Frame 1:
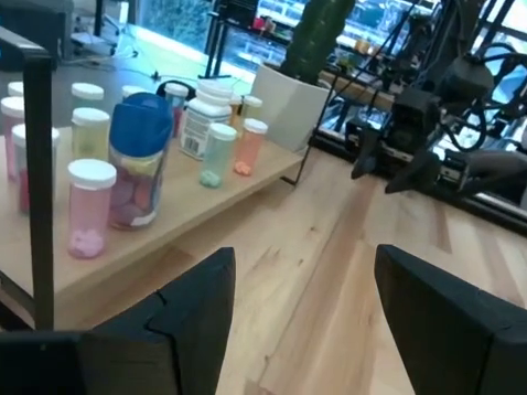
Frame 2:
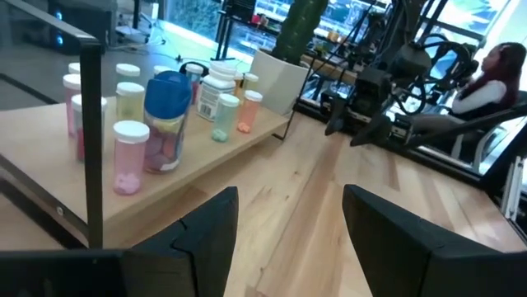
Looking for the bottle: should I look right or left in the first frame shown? left
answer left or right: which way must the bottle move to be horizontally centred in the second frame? right
